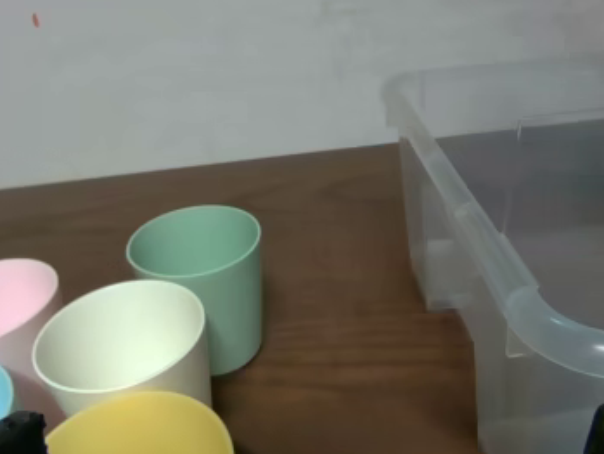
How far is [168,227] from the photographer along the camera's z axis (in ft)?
1.14

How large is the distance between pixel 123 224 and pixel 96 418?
1.041ft

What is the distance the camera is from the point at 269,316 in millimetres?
383

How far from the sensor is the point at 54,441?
0.686ft

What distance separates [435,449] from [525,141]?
21.8cm

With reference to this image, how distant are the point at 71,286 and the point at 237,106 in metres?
0.25

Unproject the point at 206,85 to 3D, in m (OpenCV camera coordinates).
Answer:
(-0.094, -0.140, 0.561)

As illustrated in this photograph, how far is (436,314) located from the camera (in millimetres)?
370

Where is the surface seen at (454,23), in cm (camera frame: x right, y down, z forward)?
(14.8, -19.7, 54.6)

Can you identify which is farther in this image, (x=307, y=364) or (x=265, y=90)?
(x=265, y=90)

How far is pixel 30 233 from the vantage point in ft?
1.69

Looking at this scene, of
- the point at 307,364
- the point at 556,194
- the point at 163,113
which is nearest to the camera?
the point at 307,364

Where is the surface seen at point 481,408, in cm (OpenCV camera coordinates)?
(8.9, 9.0, 27.5)

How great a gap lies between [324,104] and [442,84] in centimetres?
23.2

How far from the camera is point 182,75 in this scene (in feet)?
1.82

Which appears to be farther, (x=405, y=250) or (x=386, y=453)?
(x=405, y=250)

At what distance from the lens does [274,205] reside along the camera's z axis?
0.52m

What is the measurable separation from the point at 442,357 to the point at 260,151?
13.17 inches

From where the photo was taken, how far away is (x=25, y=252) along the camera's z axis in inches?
19.18

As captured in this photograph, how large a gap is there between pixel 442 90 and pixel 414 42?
8.36 inches

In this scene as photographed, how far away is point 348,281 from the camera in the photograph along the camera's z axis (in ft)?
1.34

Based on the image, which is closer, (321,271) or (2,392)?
(2,392)

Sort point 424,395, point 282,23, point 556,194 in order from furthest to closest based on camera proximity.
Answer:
point 282,23
point 556,194
point 424,395
